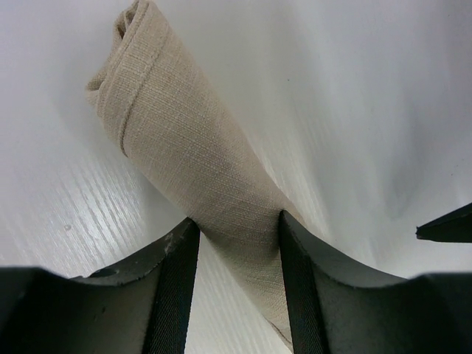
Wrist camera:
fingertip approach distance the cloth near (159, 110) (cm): 1.4
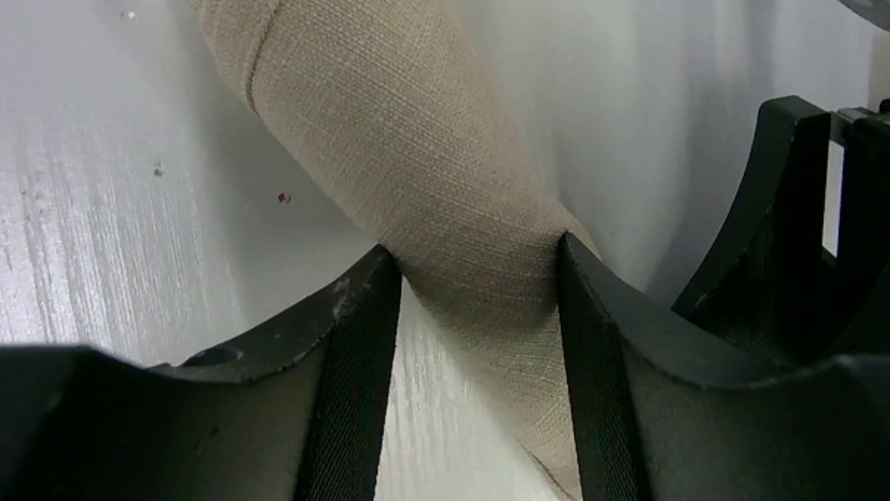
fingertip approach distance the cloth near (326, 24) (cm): 1.6
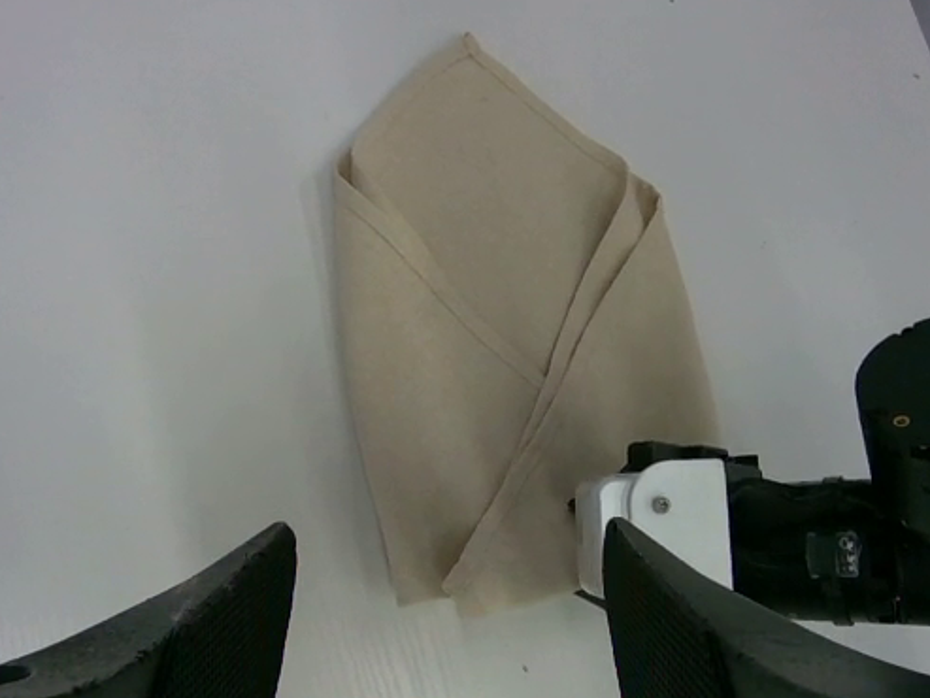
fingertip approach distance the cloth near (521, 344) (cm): 23.6
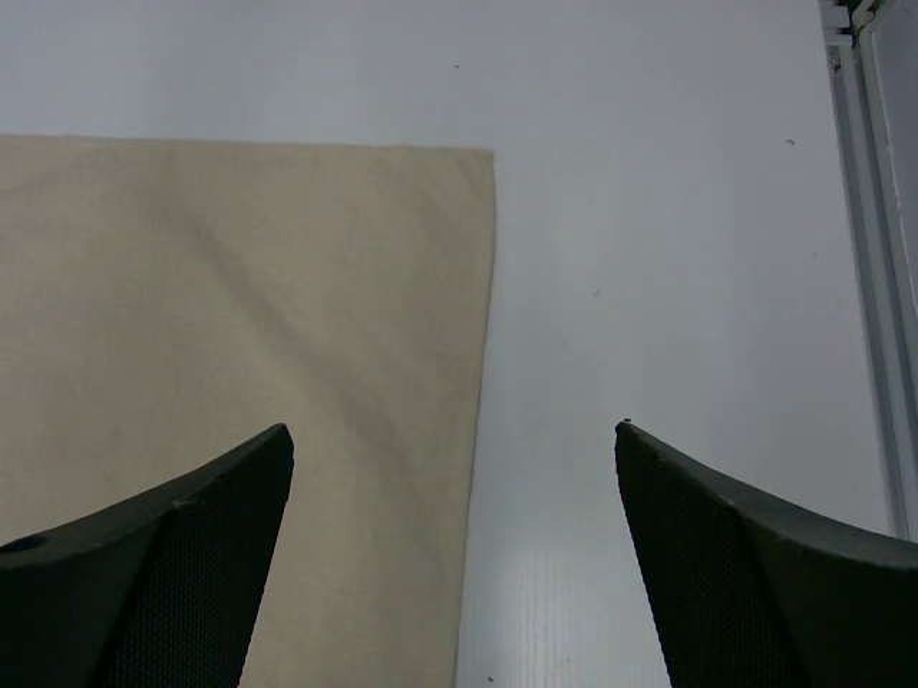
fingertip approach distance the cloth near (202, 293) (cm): 20.8
